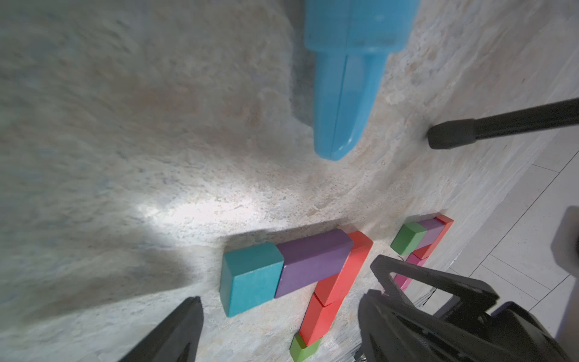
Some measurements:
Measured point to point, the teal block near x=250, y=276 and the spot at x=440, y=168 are 20.5 cm apart.
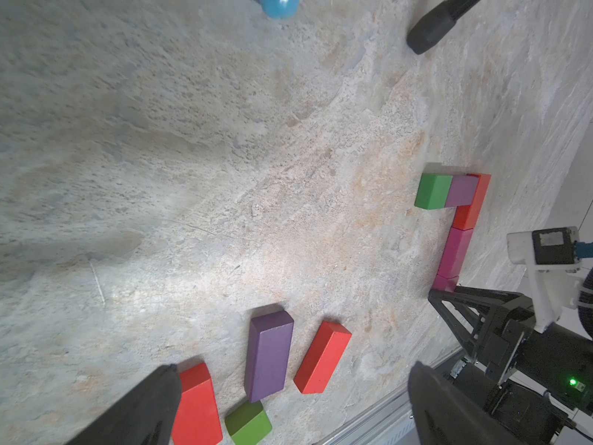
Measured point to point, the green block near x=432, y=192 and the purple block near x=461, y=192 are 5.4 cm apart.
